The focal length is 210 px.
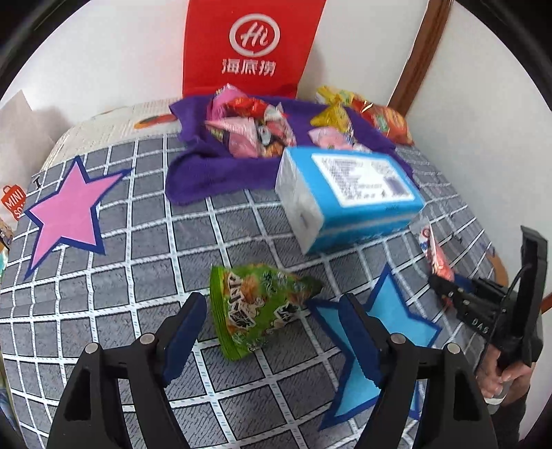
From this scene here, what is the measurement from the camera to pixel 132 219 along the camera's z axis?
17.3 cm

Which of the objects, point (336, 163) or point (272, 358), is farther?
point (336, 163)

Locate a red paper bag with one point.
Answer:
(252,48)

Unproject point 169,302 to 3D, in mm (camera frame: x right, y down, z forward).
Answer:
(-78, 48, 142)

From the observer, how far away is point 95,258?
0.465ft

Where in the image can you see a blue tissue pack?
(348, 193)

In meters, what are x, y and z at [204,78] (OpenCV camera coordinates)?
(-0.116, -0.274, 0.271)

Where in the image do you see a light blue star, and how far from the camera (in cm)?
(394, 314), 17.3 cm

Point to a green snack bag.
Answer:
(257,304)

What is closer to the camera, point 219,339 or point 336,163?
point 219,339

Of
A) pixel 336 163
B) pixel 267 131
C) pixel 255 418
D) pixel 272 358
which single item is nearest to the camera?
pixel 255 418

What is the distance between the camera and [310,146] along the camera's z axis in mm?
297

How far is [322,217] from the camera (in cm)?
15.2

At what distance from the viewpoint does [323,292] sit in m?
0.175

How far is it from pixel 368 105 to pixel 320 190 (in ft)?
1.254

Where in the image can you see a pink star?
[66, 214]

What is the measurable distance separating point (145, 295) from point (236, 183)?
0.138 m

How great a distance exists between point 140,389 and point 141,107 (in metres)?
0.473

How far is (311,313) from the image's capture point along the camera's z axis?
162mm

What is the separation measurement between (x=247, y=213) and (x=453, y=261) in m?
0.310

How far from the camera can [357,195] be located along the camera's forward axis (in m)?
0.169

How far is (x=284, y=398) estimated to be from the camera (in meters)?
0.116

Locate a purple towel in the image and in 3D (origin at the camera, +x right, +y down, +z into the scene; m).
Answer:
(204, 173), at (-0.065, -0.063, 0.187)
